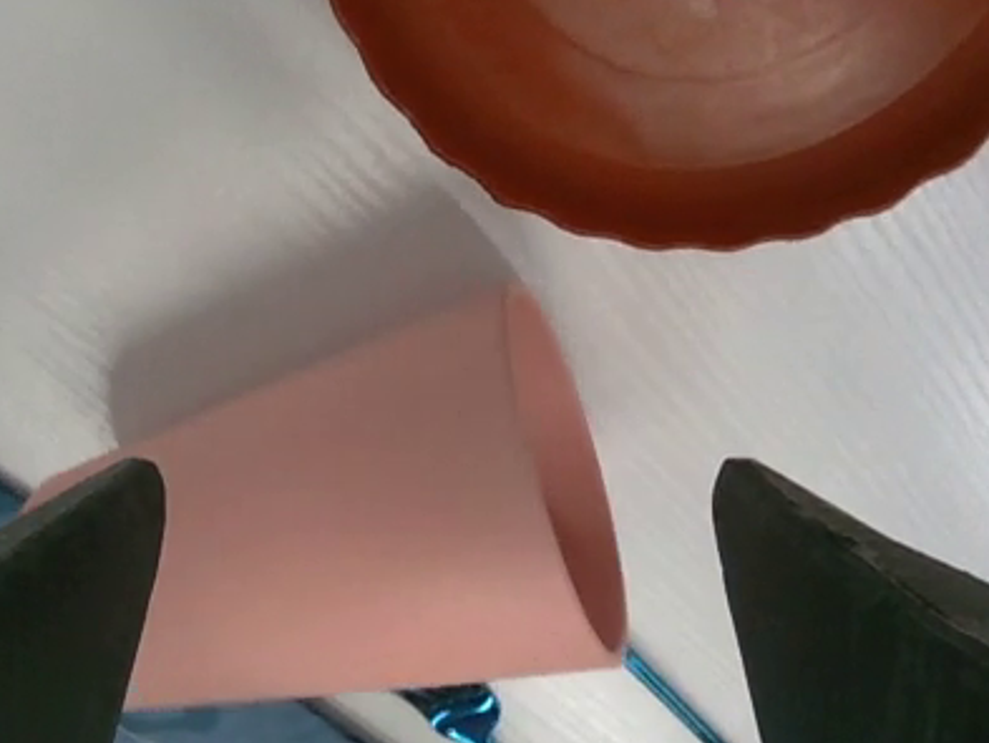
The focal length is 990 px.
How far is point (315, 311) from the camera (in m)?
0.25
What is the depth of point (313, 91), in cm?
22.3
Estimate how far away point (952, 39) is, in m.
0.22
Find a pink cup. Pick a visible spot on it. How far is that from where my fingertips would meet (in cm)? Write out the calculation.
Where the fingertips would meet: at (435, 472), depth ≈ 14.9 cm
Pink cup: at (391, 517), depth ≈ 18.9 cm
Ahead = object depth - fingertip depth = 18.9 - 14.9 = 4.0 cm
Right of the fingertips ≈ -1.0 cm
Down from the fingertips ≈ 1.4 cm
Distance = √(ahead² + right² + down²) = √(4.0² + (-1.0)² + 1.4²) = 4.4 cm
